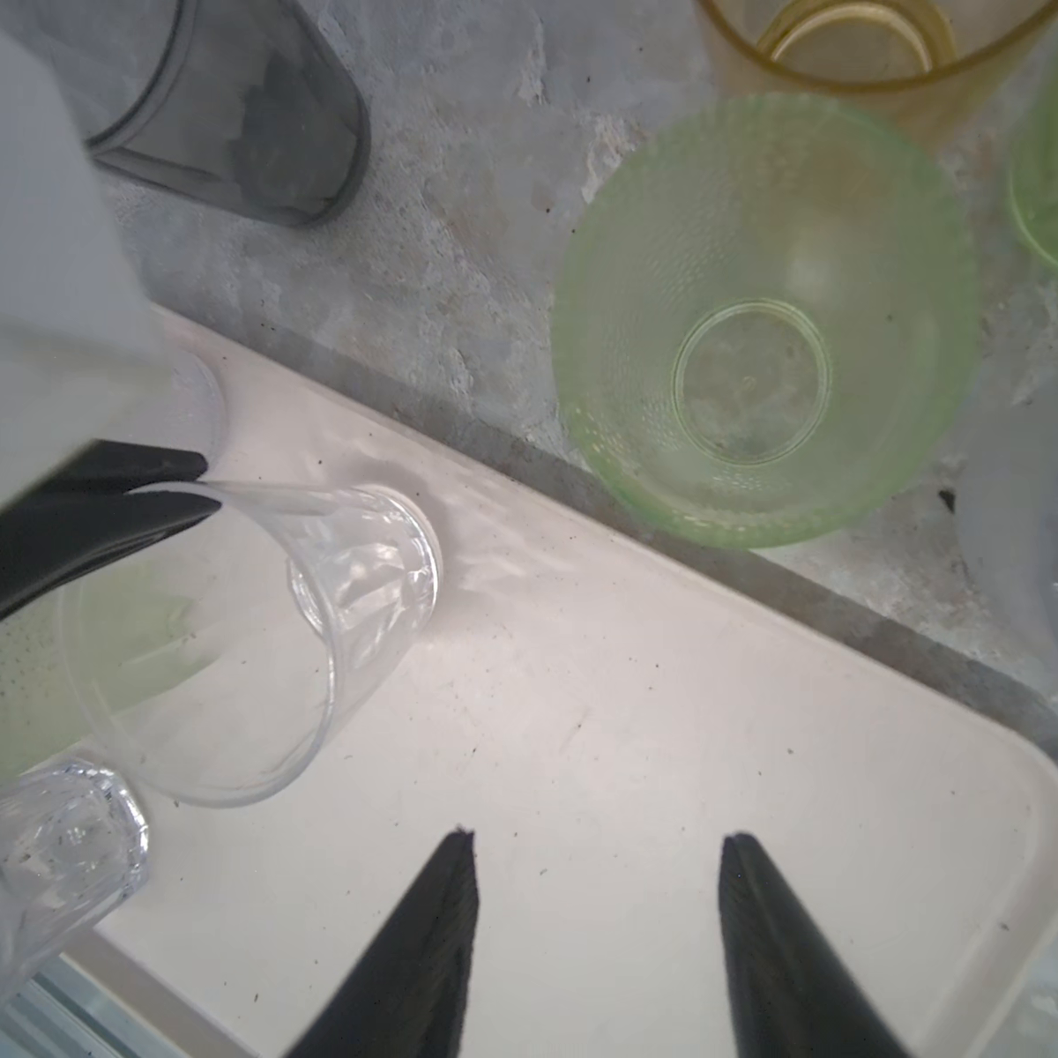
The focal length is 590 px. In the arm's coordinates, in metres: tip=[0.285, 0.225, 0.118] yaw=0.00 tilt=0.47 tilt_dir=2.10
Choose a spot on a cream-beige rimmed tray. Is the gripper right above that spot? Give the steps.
Cream-beige rimmed tray: at (605, 714)
Where the gripper would land: (674, 672)
Error right in the picture ≈ -0.023 m
Error up in the picture ≈ -0.015 m
Picture right, in the arm's axes = (cos(yaw), sin(yaw)) = (cos(0.00), sin(0.00)) = (1.000, 0.000)
Picture up, in the arm's axes = (-sin(yaw), cos(yaw)) = (0.000, 1.000)
Move = error right × picture right + error up × picture up = -0.023 × (1.000, 0.000) + (-0.015) × (0.000, 1.000) = (-0.023, -0.015) m
Target = tip + move = (0.285, 0.225) + (-0.023, -0.015) = (0.262, 0.210) m
Distance to move = √((-0.023)² + (-0.015)²) = 0.027 m
Lined up (within 0.02 m)? 0.027 ≥ 0.02, so no
